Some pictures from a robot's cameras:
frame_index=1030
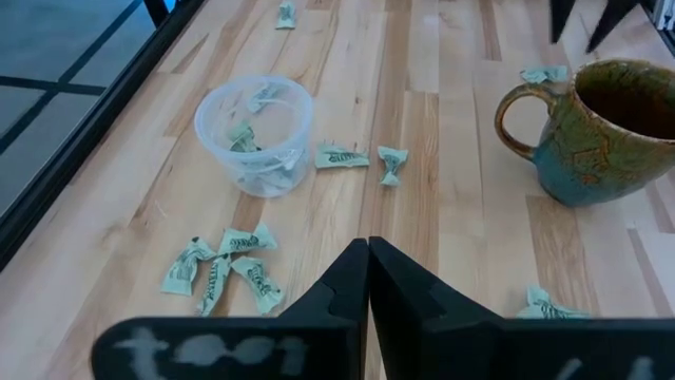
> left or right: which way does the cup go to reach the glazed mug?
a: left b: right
b: right
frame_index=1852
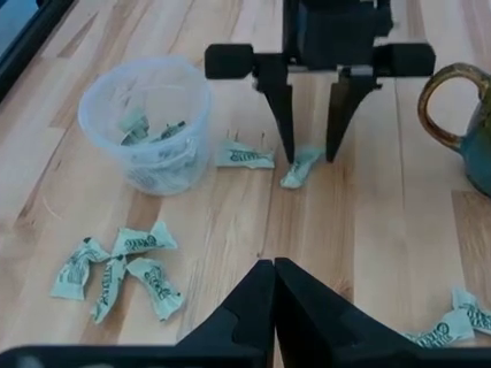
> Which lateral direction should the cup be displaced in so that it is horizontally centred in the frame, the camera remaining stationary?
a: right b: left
a: right
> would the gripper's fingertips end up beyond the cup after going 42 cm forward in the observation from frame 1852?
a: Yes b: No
a: Yes
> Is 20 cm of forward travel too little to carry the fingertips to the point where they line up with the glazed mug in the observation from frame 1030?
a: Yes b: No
b: No
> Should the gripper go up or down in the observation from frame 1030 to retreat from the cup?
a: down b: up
a: down
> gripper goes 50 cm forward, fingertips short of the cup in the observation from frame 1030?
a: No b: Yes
a: No
